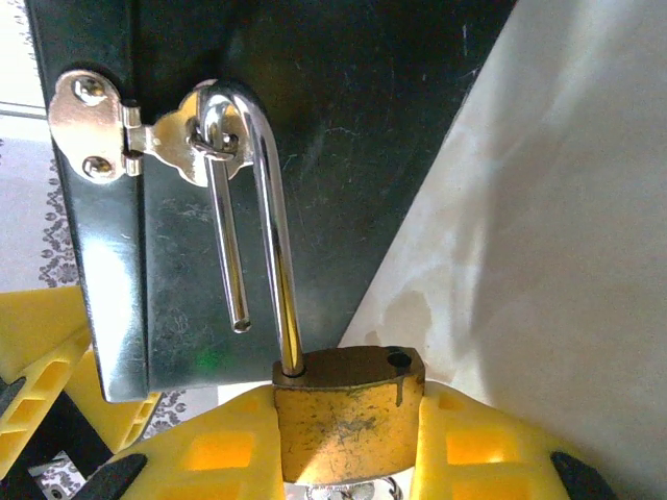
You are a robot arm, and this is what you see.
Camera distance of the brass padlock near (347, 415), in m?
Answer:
about 0.082 meters
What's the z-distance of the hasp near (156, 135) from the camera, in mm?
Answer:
about 79 millimeters
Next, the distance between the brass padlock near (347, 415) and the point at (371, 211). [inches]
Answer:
about 2.2 inches
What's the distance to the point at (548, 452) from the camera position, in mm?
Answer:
about 64 millimeters
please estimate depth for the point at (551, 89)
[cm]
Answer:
about 7.5 centimeters
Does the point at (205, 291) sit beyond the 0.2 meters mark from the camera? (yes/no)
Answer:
no
